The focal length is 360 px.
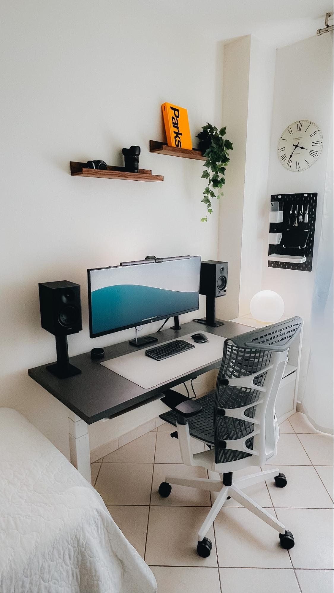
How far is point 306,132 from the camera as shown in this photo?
2.35 m

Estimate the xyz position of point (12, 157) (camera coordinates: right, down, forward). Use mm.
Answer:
(-678, -613, 1580)

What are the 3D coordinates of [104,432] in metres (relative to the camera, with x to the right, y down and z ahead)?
(-0.38, 0.82, 2.16)

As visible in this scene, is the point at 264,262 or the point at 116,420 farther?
the point at 264,262

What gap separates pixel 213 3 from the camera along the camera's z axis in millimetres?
1956

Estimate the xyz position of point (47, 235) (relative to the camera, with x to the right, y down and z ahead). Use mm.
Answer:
(-582, -297, 1749)

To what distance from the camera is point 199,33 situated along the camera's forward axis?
225cm

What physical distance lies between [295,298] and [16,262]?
190 centimetres

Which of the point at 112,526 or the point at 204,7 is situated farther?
the point at 204,7

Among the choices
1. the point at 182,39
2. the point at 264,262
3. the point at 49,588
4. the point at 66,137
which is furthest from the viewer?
the point at 264,262

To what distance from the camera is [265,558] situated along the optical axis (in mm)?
1534

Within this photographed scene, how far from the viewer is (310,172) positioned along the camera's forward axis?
2.42m

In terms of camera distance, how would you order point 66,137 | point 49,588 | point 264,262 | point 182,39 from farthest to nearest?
point 264,262, point 182,39, point 66,137, point 49,588

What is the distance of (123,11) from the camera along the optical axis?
73.4 inches

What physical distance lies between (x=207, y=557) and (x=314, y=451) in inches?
32.4

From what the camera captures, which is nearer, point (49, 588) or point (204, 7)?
point (49, 588)

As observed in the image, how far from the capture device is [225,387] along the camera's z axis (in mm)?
1446

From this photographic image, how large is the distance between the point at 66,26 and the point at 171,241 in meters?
1.24

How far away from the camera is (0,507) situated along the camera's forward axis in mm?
1100

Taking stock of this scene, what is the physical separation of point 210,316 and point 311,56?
1.77 m

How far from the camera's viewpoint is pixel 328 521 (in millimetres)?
1036

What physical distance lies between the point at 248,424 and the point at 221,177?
1.69m

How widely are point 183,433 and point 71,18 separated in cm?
196
